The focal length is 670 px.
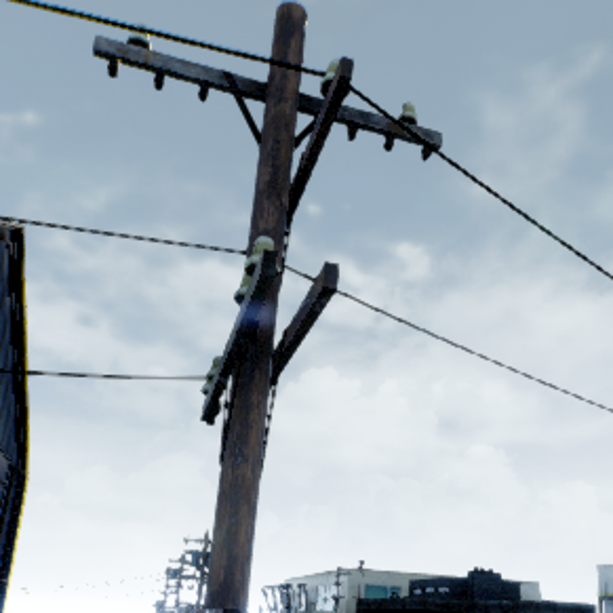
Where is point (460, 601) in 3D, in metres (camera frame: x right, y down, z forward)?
(9.65, 18.43, 39.22)

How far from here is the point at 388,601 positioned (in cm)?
4107

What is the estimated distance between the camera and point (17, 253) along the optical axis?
24.3 meters

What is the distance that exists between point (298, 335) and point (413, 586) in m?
47.7

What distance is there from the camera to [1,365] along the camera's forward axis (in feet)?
81.4

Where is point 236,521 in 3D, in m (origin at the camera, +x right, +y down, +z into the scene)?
(-0.34, 1.10, 3.33)

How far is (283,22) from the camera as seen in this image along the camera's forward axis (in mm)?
4768

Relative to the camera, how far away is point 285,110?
4451 millimetres

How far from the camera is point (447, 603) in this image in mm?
38985

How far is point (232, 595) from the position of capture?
318cm

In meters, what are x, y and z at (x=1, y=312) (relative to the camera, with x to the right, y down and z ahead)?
(-10.11, 0.42, 23.82)

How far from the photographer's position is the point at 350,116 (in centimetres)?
482

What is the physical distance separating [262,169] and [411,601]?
39673mm

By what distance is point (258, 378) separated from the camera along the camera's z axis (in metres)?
3.68
